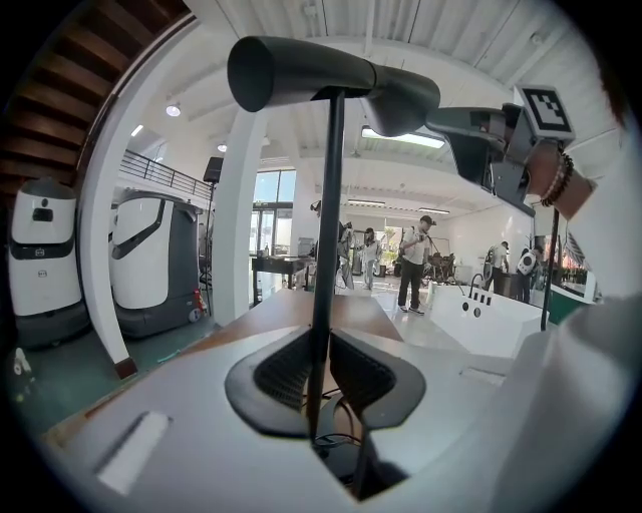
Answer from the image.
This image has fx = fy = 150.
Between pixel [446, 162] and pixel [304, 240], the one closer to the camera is pixel [446, 162].
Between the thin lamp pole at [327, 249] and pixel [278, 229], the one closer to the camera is the thin lamp pole at [327, 249].
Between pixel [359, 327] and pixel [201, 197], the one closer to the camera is pixel [359, 327].
